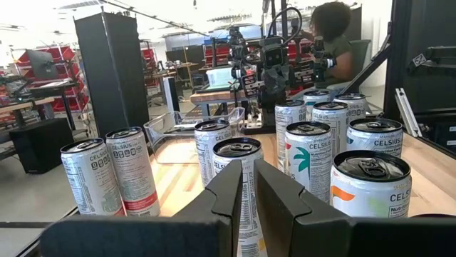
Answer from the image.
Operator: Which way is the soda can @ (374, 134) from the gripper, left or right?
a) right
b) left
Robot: a
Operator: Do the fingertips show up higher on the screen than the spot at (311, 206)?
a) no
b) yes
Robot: b
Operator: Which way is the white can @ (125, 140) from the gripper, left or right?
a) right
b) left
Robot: b
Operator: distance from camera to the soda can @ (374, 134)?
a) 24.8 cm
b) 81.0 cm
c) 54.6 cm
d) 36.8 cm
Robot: a
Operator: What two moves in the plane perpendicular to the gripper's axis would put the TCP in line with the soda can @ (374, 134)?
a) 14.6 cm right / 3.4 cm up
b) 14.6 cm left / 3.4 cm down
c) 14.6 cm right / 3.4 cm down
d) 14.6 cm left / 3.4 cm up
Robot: c
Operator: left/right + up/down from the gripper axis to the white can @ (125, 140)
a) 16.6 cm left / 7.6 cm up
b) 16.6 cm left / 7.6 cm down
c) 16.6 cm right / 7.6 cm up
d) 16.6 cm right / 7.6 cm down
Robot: b
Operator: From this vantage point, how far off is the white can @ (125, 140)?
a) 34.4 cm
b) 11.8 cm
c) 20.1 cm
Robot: a
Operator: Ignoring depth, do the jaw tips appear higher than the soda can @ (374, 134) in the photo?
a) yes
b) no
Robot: b
